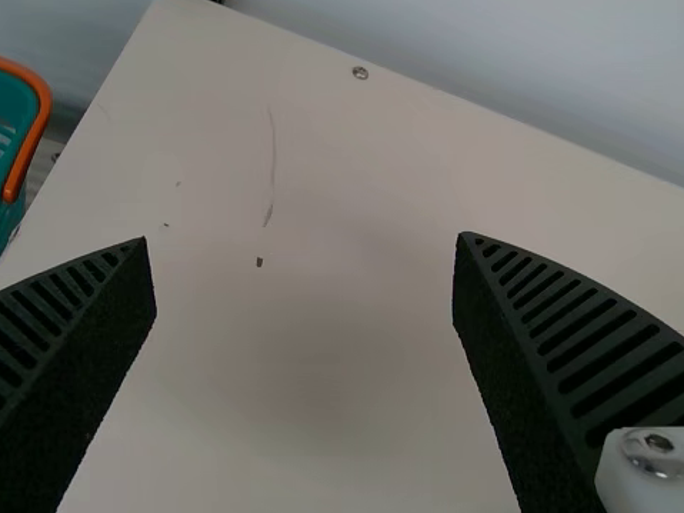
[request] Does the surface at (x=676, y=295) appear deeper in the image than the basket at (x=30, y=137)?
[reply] yes
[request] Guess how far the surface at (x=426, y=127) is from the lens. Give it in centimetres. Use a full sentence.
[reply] In camera coordinates, the surface at (x=426, y=127) has a depth of 45.0 cm.
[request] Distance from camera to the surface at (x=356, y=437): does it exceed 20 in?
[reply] no
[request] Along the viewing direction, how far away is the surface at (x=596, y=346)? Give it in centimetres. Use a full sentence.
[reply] Looking through the camera, the surface at (x=596, y=346) is about 8.6 cm away.
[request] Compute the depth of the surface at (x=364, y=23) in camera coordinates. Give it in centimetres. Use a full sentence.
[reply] Seen from the camera, the surface at (x=364, y=23) lies at a depth of 48.5 cm.
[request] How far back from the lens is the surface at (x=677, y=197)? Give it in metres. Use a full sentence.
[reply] The surface at (x=677, y=197) lies at roughly 0.533 m from the camera.
